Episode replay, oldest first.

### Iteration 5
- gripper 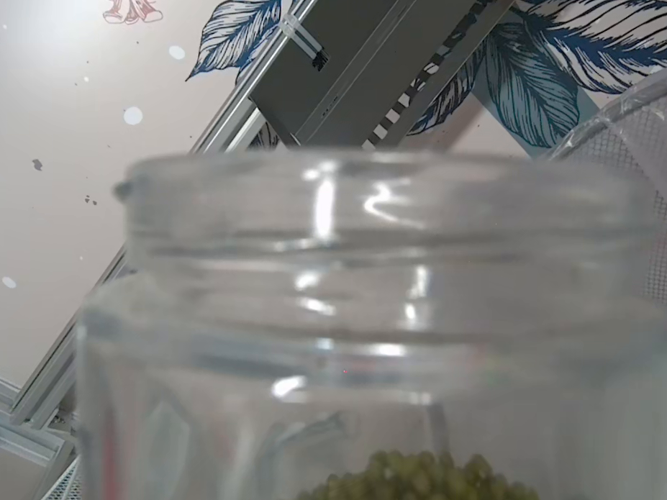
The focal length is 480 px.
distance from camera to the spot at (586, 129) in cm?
Approximately 27.0cm

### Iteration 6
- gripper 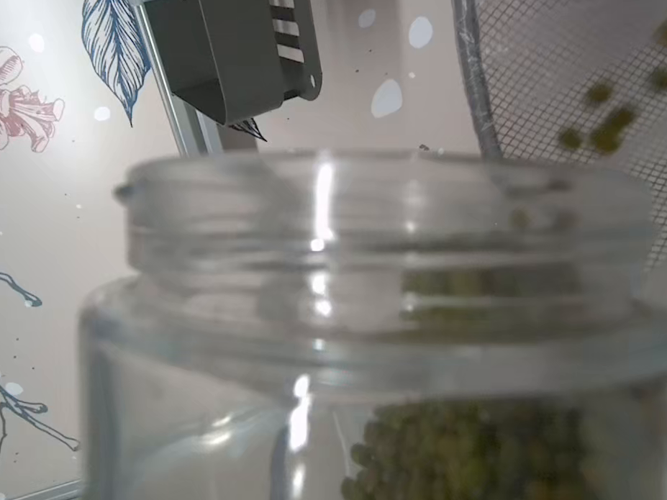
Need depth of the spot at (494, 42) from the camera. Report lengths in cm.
Approximately 20.0cm
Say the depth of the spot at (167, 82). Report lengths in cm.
Approximately 35.6cm
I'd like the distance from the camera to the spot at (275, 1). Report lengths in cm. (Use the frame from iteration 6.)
Approximately 25.4cm
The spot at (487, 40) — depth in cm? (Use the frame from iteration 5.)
Approximately 49.1cm
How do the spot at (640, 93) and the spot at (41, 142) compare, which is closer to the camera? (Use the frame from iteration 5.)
The spot at (640, 93)
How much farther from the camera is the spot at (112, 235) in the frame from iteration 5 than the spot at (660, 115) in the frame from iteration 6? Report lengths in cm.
30.5cm
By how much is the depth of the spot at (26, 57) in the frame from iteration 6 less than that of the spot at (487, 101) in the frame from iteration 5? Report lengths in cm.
12.1cm
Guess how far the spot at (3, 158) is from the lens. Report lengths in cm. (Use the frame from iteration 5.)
Approximately 46.5cm
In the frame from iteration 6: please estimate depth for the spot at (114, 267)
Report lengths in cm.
Approximately 48.3cm
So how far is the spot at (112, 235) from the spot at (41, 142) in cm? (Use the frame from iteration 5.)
Approximately 10.1cm
